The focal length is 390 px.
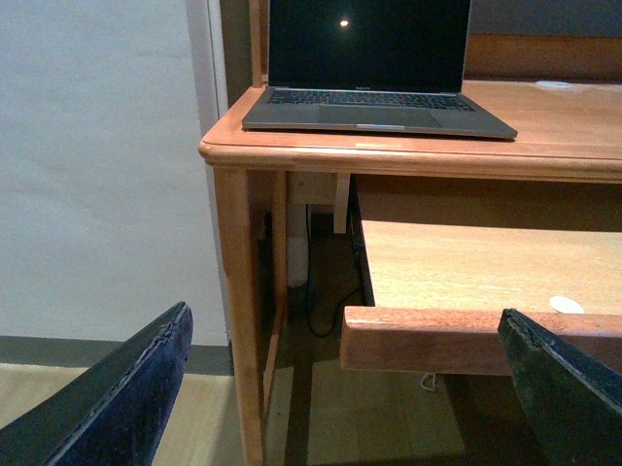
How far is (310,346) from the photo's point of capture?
3.549 feet

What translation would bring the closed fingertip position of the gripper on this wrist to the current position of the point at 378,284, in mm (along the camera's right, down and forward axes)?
(48, 17, 220)

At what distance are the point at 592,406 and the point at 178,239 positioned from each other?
0.78 meters

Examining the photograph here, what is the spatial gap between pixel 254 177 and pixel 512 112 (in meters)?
0.37

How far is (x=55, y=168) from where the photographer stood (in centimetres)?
70.0

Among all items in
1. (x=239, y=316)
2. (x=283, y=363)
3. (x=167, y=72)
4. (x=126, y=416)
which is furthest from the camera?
(x=283, y=363)

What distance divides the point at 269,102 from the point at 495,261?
323 mm

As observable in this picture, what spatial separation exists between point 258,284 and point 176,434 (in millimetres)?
557

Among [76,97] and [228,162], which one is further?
[76,97]

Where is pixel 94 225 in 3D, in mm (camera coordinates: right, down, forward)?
(-427, -25, 763)

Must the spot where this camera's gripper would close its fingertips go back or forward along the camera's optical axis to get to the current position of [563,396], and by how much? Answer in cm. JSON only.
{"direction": "back", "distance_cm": 2.3}

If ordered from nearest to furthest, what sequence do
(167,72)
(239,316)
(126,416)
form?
(126,416)
(239,316)
(167,72)

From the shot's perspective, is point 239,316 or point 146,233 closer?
point 239,316

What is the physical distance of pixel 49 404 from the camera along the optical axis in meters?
0.07

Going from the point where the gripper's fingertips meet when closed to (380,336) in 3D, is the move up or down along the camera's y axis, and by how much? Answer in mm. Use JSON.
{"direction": "down", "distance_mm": 45}

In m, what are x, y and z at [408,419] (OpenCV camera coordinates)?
(0.231, 0.427, 0.908)

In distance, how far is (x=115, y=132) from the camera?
66.7 centimetres

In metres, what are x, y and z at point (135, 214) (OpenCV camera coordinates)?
(-0.339, -0.047, 0.749)

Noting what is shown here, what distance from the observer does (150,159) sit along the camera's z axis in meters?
0.69

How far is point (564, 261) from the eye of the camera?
0.36 metres

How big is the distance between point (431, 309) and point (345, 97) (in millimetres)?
356

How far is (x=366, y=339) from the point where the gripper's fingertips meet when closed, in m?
0.17

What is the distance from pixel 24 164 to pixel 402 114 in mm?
673

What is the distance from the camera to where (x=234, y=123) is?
437 millimetres

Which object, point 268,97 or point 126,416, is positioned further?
point 268,97

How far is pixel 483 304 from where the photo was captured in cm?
30.5

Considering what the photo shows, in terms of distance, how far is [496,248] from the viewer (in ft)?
1.24
